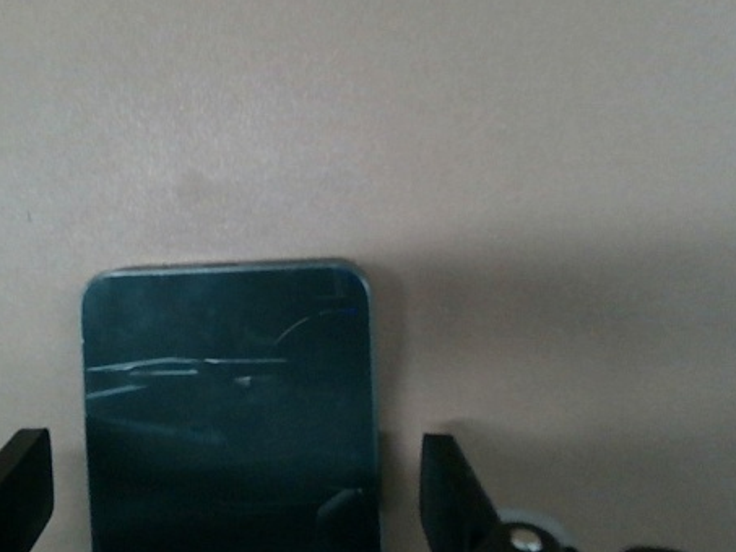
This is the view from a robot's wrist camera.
lens-to-phone @ [234, 470] distance: 15.5 centimetres
fingers-to-phone @ [234, 470] vertical offset, gripper frame: 0.1 centimetres down
